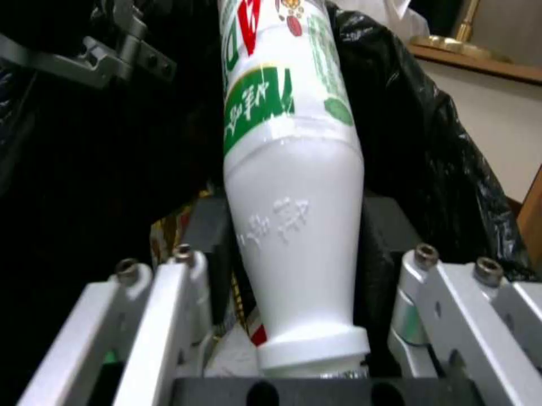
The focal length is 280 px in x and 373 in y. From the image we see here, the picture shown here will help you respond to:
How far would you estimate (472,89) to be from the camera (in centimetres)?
50.8

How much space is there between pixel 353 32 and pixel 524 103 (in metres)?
0.470

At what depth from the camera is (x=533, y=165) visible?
0.443 meters

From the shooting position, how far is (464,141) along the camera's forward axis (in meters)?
0.150

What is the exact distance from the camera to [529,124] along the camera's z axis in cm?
44.5

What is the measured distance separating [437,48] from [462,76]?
0.071 metres

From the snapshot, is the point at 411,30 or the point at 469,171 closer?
the point at 469,171

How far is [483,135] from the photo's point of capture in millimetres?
499

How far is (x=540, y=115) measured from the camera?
0.434 meters

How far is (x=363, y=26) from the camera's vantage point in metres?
0.163

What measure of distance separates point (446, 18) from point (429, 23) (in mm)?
43

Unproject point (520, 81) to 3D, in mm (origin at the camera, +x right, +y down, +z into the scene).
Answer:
(417, -153, 452)

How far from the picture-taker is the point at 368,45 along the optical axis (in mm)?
163

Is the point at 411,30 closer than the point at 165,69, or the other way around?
the point at 165,69

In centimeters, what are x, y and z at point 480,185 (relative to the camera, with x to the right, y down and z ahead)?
(11.2, -0.7, 14.5)

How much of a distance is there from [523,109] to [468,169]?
44.6 centimetres

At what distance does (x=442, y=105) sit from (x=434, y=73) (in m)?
0.503

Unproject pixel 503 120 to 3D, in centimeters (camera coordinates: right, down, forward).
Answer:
(40.8, -10.9, 47.4)

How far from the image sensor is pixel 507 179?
0.472 metres

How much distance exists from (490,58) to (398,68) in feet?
1.555
